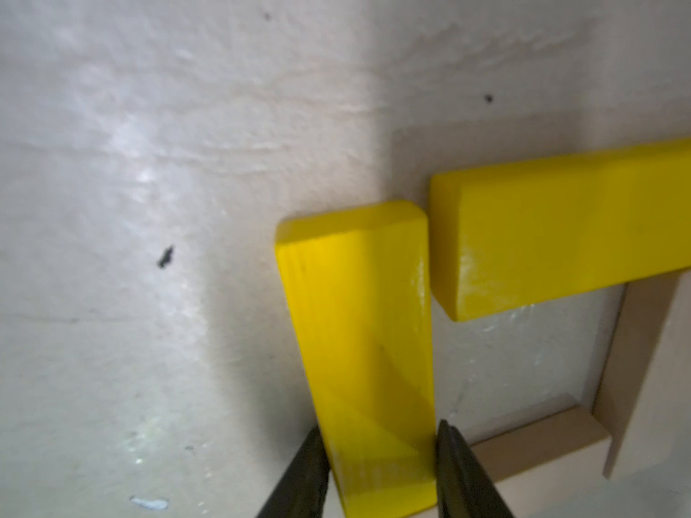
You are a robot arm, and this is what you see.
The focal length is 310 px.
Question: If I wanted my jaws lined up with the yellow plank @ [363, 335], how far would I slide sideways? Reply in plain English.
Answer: Probably 0.005 m left.

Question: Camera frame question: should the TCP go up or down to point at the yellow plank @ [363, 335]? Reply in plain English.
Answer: It's up.

